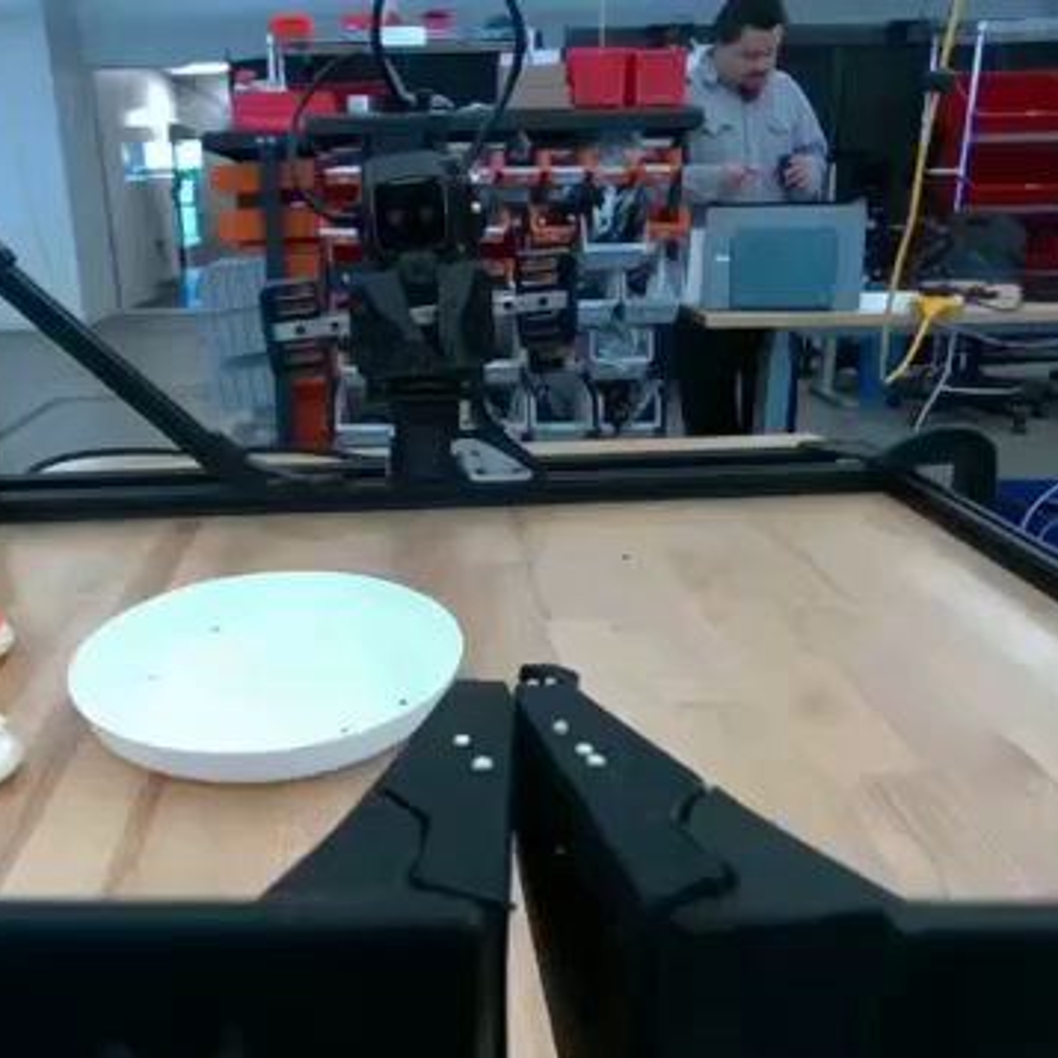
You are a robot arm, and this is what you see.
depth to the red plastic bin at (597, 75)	233.9cm
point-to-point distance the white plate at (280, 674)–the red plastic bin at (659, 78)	231.0cm
